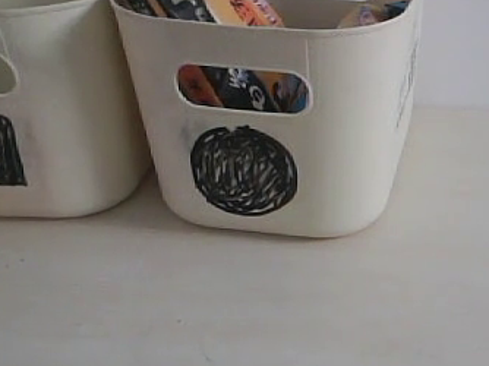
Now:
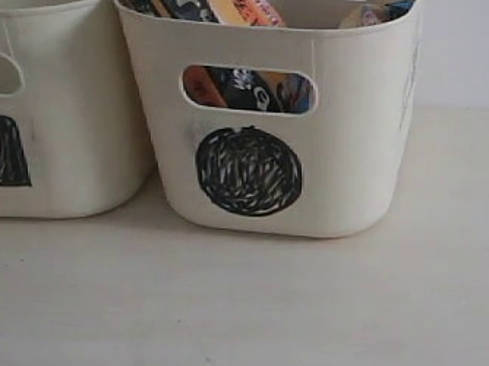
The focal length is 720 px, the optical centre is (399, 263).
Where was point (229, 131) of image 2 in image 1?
[223, 130]
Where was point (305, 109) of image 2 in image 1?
[301, 108]
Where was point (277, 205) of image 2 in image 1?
[272, 205]
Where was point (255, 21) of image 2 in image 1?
[252, 20]
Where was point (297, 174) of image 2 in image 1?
[292, 174]
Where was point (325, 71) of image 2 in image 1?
[320, 70]
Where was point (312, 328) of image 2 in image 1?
[308, 328]
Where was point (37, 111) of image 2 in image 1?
[33, 111]
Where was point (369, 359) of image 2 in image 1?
[365, 359]
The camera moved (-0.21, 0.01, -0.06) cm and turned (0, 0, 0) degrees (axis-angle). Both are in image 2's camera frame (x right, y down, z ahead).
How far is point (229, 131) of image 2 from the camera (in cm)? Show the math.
Same point in image 1: (223, 130)
Lens distortion: small
Without the rotation = (223, 130) rotated by (0, 0, 0) degrees = (223, 130)
Shift in x = 223 − 229 = -6 px, too small to triangulate
Depth ≈ 43.4 cm
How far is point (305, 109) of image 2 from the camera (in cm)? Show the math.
Same point in image 1: (301, 108)
Lens distortion: small
Without the rotation = (301, 108) rotated by (0, 0, 0) degrees = (301, 108)
Shift in x = 301 − 305 = -4 px, too small to triangulate
Depth ≈ 43.1 cm
